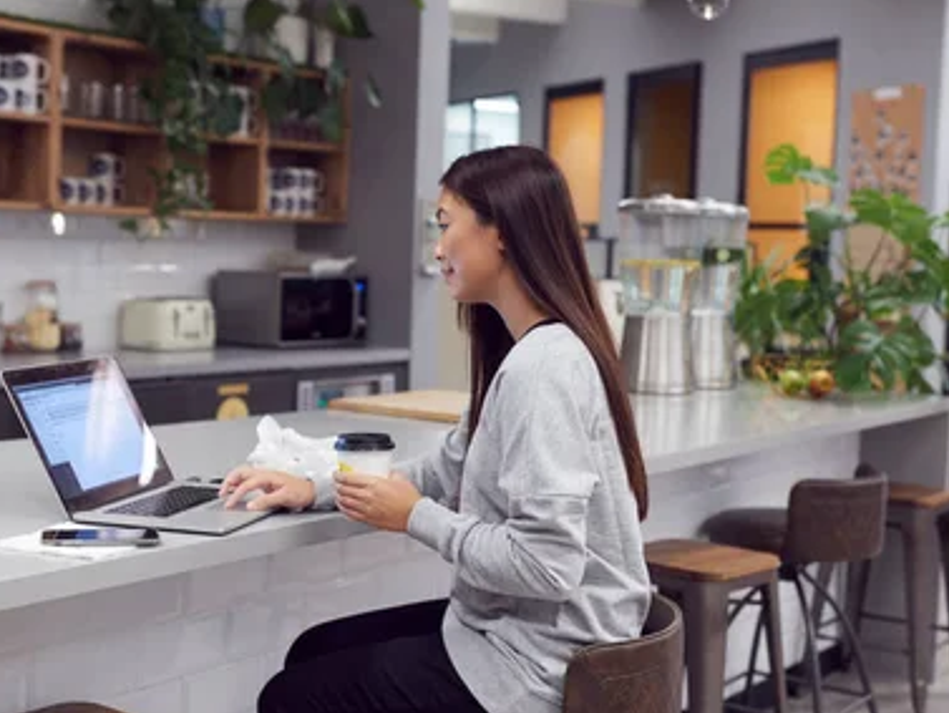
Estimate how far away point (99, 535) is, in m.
1.945
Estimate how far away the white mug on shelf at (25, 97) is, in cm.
494.5
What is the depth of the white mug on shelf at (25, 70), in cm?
491.2
